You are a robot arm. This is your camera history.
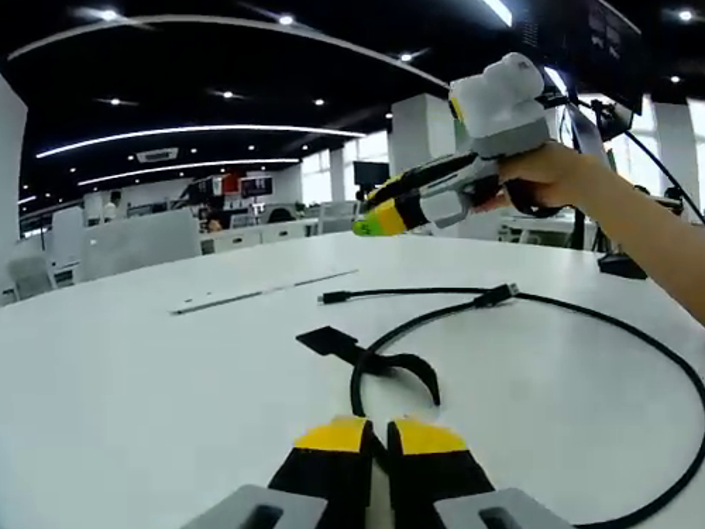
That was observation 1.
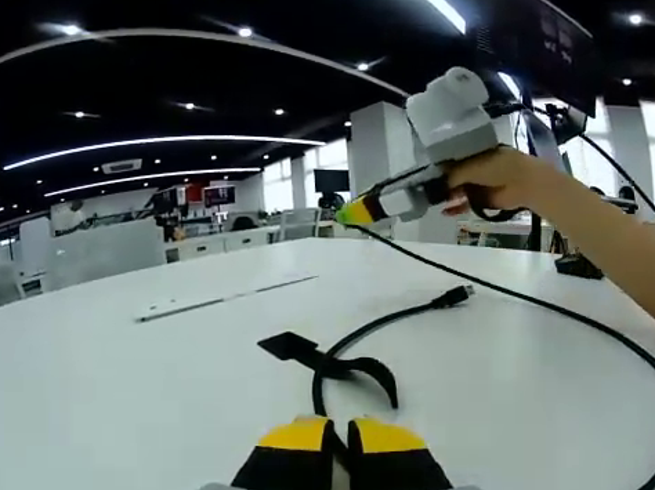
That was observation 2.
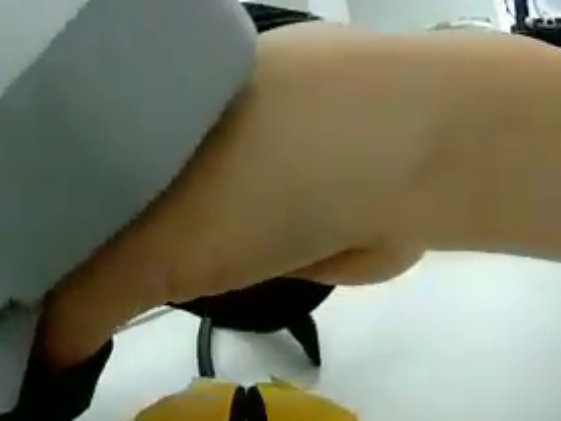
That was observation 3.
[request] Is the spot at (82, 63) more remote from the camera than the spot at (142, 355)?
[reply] No.
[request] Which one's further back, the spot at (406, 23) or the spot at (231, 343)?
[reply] The spot at (406, 23).
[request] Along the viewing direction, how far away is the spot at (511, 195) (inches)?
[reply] Around 2.9 in.
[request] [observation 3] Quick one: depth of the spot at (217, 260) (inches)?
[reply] Around 2.6 in.
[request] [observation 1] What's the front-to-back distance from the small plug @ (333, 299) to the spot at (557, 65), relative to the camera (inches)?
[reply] Around 6.8 in.
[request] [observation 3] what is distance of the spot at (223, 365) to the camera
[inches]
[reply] Around 6.3 in.
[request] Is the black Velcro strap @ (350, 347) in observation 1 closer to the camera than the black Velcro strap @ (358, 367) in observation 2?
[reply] No.
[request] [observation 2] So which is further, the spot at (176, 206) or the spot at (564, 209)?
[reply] The spot at (176, 206).
